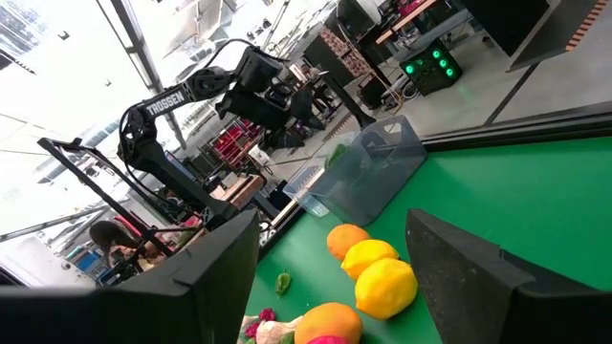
Seen from the wrist camera, the lemon located at (368, 251) is offset from the fingertips by 6.6 cm right.
I need to move sideways to line up with the orange located at (347, 234), and the move is 5.0 cm right.
The remaining forward travel before the fingers are even with the orange located at (347, 234) is 28.9 cm.
To face the orange located at (347, 234) head-on, the arm should shift in its camera frame down.
Moving straight along its axis, the tool tip reaches the level of the lemon located at (368, 251) after 22.3 cm.
